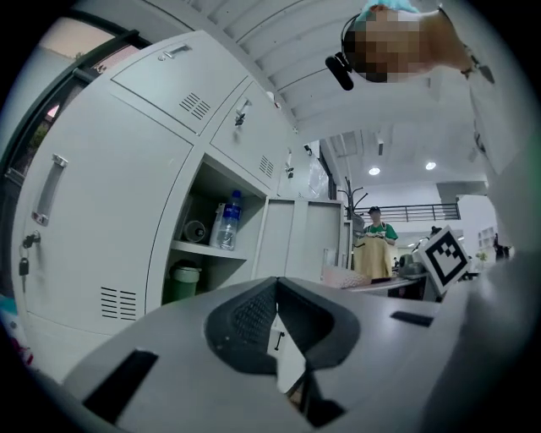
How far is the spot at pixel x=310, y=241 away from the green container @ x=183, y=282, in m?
~0.386 m
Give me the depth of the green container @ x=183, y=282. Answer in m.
That's 0.291 m.
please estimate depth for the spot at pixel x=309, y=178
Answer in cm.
The depth is 78.9 cm.
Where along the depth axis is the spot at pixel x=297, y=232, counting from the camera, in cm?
38.1 cm.
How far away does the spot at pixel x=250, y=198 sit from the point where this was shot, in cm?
Somewhere near 50.9 cm.
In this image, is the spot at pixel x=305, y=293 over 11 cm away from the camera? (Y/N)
N.
